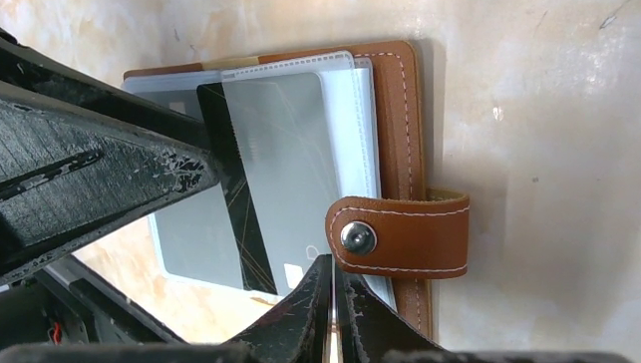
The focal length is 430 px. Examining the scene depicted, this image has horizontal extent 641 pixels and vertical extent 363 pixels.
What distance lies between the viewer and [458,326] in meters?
0.130

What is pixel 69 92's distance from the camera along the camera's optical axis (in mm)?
156

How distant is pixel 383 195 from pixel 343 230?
0.79 inches

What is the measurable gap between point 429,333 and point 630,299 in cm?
5.9

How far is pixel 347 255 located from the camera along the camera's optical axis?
11.7 cm

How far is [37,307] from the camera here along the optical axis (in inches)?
16.13

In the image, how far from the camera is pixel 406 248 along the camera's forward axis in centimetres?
11.2

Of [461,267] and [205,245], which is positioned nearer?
[461,267]

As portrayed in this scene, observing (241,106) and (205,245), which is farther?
(205,245)

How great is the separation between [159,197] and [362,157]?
6.9cm

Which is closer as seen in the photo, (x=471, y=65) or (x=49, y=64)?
(x=471, y=65)

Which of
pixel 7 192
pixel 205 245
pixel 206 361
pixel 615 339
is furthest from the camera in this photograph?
pixel 205 245

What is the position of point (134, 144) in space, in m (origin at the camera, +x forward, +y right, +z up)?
(0.137, -0.057, 0.011)

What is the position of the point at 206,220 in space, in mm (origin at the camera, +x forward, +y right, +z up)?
(187, -48, -17)

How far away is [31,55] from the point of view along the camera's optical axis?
158mm

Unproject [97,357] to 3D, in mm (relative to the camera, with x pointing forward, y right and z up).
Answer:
(33, -17, -14)

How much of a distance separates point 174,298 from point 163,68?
5.42 inches

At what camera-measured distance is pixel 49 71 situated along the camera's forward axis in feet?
0.504

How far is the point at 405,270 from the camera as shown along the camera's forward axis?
115 millimetres

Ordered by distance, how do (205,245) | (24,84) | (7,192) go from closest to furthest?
(7,192), (24,84), (205,245)

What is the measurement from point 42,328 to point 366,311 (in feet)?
1.412

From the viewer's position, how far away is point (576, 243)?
10.1 centimetres

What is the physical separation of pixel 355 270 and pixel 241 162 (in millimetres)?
66
